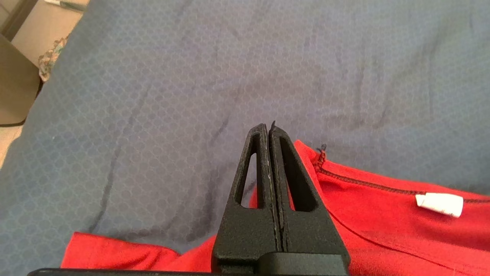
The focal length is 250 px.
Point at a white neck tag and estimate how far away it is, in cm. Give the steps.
Position in the image: (438, 204)
Edge pixels: (415, 197), (463, 207)
Size in pixels = √((463 - 415)² + (207 - 197)²) = 49 px
Actual size ≈ 3.3 cm
Depth = focal length × actual size / size in pixels = 250 × 3.3 / 49 = 16.8 cm
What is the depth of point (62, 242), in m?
0.16
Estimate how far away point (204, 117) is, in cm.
18.9
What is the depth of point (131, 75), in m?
0.19
